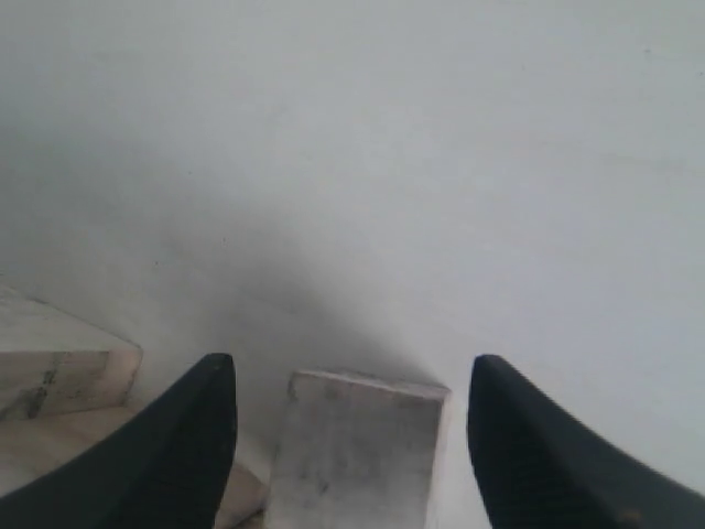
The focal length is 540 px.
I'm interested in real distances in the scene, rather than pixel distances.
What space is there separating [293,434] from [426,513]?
3.5 centimetres

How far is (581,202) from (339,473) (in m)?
0.105

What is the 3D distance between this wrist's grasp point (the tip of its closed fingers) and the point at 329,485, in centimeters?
2.4

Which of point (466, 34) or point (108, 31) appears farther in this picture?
point (108, 31)

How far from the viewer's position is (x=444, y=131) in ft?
0.591

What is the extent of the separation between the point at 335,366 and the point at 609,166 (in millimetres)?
104

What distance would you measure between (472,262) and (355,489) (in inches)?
3.01

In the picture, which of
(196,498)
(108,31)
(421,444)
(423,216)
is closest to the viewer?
(196,498)

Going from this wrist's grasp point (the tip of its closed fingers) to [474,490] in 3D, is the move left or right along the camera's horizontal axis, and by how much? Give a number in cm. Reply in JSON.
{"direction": "right", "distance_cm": 3.5}

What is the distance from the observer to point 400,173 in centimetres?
18.1

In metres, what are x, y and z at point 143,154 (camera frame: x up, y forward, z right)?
(0.034, 0.208, -0.079)

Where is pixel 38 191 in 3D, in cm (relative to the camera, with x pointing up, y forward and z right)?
(2.1, 21.7, -12.4)

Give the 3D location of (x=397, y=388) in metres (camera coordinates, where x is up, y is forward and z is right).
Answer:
(-0.035, 0.132, 0.011)

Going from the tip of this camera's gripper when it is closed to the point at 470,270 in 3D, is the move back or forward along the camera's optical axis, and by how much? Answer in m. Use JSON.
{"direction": "forward", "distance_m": 0.048}

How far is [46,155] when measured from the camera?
0.219m

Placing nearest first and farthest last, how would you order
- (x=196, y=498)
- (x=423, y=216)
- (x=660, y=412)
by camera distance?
(x=196, y=498) < (x=660, y=412) < (x=423, y=216)

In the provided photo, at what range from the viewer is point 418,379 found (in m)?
0.165

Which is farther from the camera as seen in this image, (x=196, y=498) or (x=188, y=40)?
(x=188, y=40)

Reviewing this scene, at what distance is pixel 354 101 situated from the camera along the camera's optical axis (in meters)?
0.191

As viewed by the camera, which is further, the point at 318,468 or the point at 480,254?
the point at 480,254

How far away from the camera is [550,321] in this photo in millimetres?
159

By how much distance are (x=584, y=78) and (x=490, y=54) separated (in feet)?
0.101

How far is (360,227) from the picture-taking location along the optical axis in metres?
0.180

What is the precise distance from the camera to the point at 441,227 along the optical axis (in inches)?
6.82

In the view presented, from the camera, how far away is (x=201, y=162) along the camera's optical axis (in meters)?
0.201

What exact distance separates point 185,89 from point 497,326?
144 mm

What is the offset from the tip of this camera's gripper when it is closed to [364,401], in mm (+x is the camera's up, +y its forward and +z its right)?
(-5, 7, 4)
